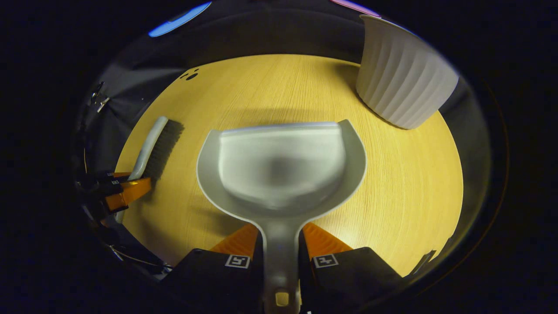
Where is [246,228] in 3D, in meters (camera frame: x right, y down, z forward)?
(-0.032, 0.075, 0.119)

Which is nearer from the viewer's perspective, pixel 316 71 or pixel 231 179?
pixel 231 179

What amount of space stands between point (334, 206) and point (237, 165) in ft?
0.426

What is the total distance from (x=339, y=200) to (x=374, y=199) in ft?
0.285

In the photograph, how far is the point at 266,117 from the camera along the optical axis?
8.91 inches

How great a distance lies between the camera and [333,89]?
0.246m

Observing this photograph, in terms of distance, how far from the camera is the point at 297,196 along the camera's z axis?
0.158 metres

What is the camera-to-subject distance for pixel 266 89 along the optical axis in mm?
255

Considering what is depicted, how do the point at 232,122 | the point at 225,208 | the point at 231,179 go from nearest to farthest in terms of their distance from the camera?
the point at 225,208
the point at 231,179
the point at 232,122

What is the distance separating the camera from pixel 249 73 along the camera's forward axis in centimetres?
28.8

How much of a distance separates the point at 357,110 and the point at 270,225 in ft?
0.852

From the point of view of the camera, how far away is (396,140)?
191mm

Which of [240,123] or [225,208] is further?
[240,123]

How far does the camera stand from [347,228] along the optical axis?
149mm

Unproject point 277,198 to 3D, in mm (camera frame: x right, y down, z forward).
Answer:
(-3, 51, 159)

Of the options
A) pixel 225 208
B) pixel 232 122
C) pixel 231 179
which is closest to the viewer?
pixel 225 208

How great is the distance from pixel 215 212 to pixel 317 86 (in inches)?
12.84

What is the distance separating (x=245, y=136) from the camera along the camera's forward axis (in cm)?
18.5

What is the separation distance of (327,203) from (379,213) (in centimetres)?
10.1

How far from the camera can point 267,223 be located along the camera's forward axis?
116mm

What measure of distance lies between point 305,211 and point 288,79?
0.300m

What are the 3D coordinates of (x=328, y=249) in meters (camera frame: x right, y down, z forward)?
(0.036, 0.075, 0.079)
